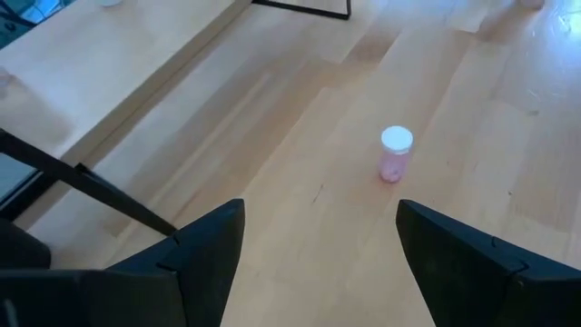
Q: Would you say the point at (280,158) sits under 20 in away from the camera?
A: yes
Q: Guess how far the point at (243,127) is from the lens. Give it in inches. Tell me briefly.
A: Roughly 14.9 in.
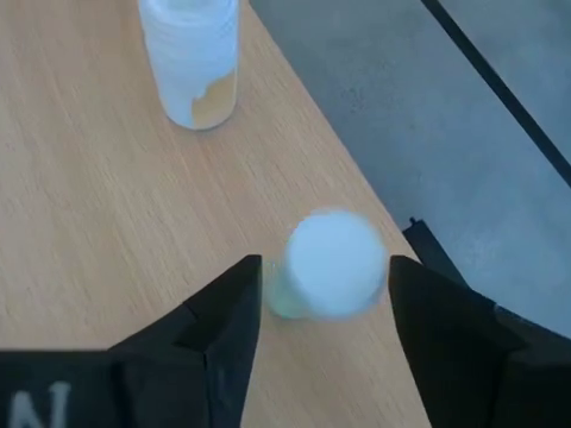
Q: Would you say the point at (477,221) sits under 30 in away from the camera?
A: no
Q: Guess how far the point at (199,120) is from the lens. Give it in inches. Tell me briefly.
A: Roughly 6.4 in.
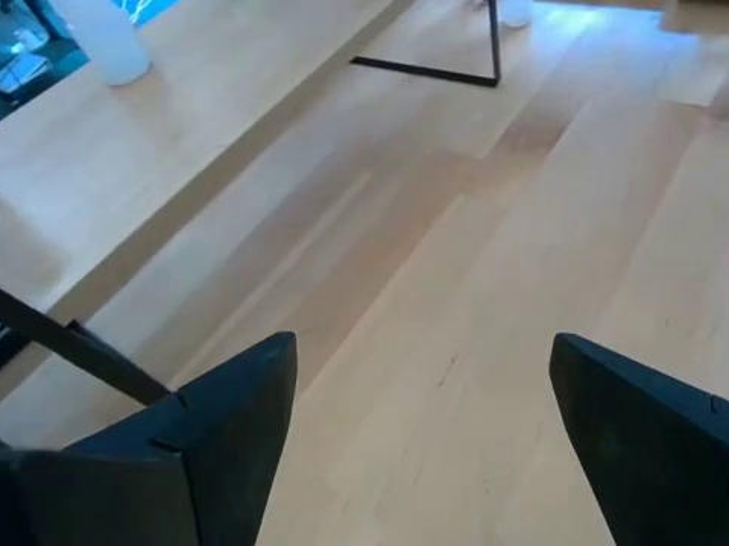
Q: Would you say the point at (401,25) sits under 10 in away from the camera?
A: no
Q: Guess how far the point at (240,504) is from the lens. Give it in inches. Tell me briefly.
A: Roughly 3.1 in.
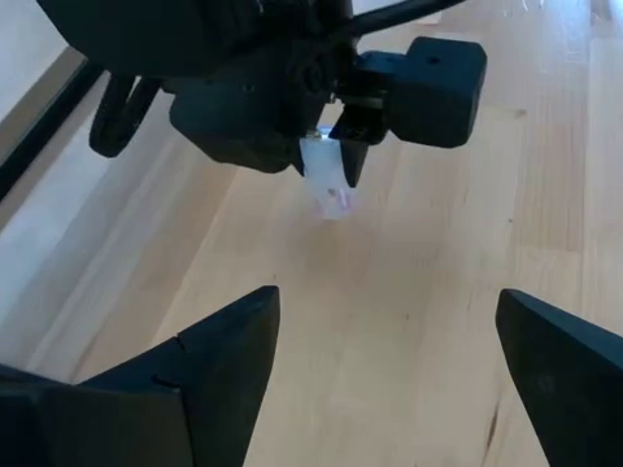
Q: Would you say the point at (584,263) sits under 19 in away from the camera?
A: yes
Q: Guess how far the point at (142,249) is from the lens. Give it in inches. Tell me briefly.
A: Roughly 14.5 in.
